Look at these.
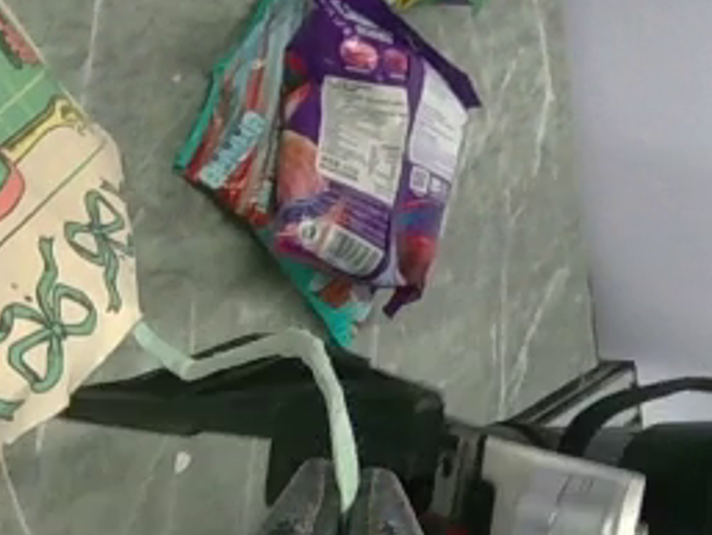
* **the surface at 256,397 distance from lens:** 0.304 metres
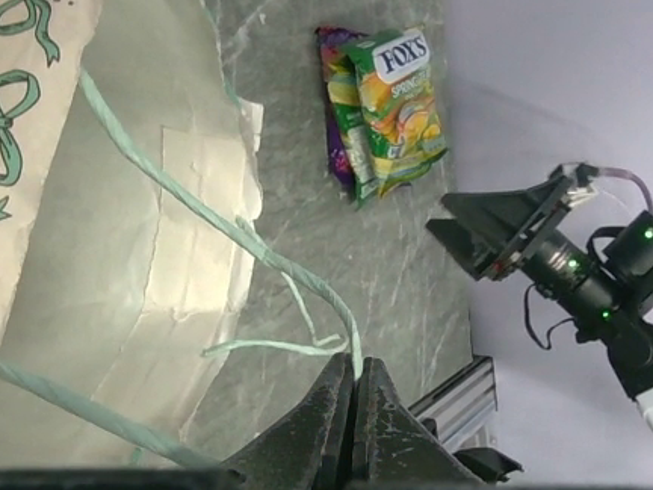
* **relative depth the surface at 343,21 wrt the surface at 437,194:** -0.144 metres
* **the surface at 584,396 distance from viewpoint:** 0.829 metres
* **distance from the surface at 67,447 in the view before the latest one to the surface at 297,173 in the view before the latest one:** 0.160 metres
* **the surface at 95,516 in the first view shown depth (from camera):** 0.481 metres
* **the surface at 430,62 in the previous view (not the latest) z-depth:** 0.563 metres
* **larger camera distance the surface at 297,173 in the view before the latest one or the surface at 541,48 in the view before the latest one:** the surface at 541,48 in the view before the latest one
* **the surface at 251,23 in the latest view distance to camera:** 0.555 metres
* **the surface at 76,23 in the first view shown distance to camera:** 0.481 metres
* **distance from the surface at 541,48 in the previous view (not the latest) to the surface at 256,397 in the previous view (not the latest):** 0.548 metres
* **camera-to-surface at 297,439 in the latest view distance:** 0.090 metres
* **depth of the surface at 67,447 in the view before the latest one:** 0.470 metres
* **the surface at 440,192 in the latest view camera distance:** 0.805 metres
